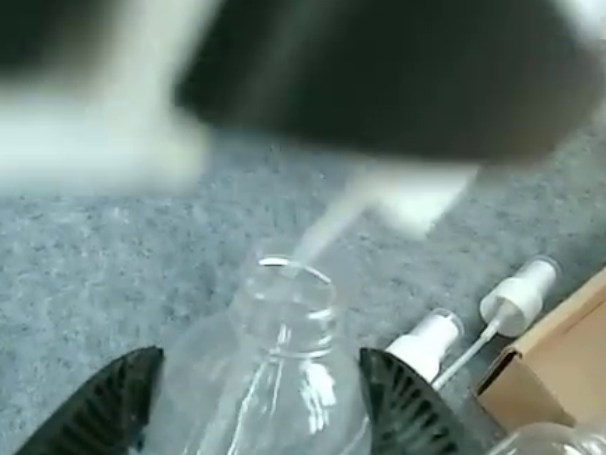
Tell me the distance from the viewpoint to point (98, 419). Tell me briefly.

Roughly 9.7 cm from the viewpoint.

quick q: point (512, 185) under 20 cm from the cam?

No.

So how far away from us is point (416, 263) in this picture? Tell me briefly.

Maybe 30.9 cm.

In terms of distance to the camera, which is greater: point (585, 329) or point (164, 357)? Tell me briefly.

Point (585, 329), I'd say.

Quick one: how much further out is point (356, 339) than point (13, 396)? Answer in a sentence.

Point (356, 339) is 4.2 cm farther back.

Judging from the image, how far is point (416, 263) from point (164, 357)? Answer in a sentence.

The distance is about 20.6 cm.

